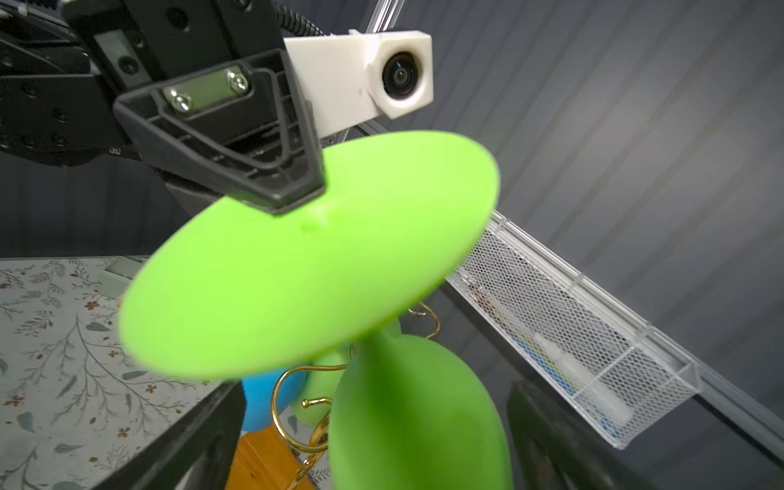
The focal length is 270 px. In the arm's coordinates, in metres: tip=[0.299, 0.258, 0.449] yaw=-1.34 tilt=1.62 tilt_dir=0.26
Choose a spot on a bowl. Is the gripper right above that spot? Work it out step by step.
Bowl: pixel (415, 407)
Spot straight below the gripper: (358, 417)
Error right in the picture ≈ 0.011 m
Error up in the picture ≈ -0.005 m (measured parallel to the ground, though from here the point appears above the landing spot)
Picture right, in the arm's axes = (cos(yaw), sin(yaw)) = (cos(-1.34), sin(-1.34)) = (0.229, -0.973)
Picture up, in the arm's axes = (-sin(yaw), cos(yaw)) = (0.973, 0.229)
Move = error right * picture right + error up * picture up = 0.011 * (0.229, -0.973) + (-0.005) * (0.973, 0.229) = (-0.002, -0.012) m
New position = tip + move = (0.299, 0.258) + (-0.002, -0.012) = (0.297, 0.246) m
Distance to move = sqrt((-0.002)^2 + (-0.012)^2) = 0.012 m
Lined up (within 0.02 m)? 0.012 < 0.02, so yes
